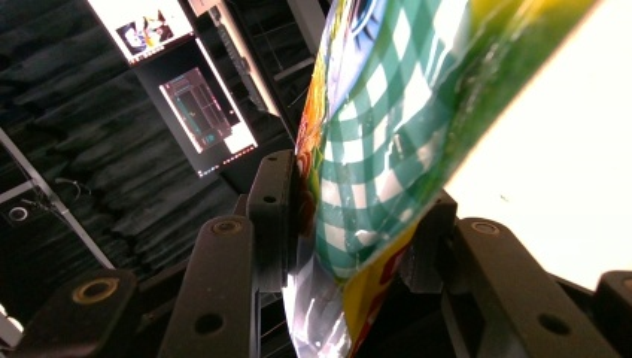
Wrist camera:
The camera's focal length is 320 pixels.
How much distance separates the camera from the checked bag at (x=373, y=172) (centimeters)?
roughly 6 cm
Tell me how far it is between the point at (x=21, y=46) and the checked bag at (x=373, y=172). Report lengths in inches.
roughly 112 in
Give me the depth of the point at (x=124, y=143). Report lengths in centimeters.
roughly 228 cm
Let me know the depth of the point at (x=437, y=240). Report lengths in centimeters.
roughly 8 cm
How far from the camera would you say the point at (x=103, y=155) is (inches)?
roughly 90 in
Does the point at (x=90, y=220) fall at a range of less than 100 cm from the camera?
no
